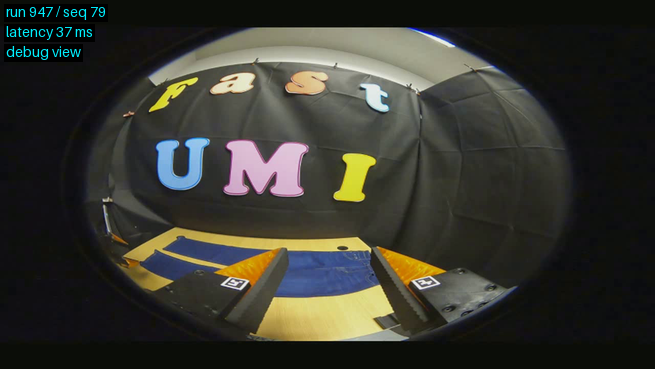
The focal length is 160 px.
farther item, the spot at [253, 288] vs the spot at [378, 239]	The spot at [378, 239].
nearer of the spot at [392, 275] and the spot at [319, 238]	The spot at [392, 275].
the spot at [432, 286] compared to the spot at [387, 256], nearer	The spot at [432, 286].
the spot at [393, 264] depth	0.103 m.
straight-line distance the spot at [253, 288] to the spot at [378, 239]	0.913 m.
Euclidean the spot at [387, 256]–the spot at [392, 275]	0.035 m.
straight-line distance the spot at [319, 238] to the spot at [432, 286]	0.781 m.
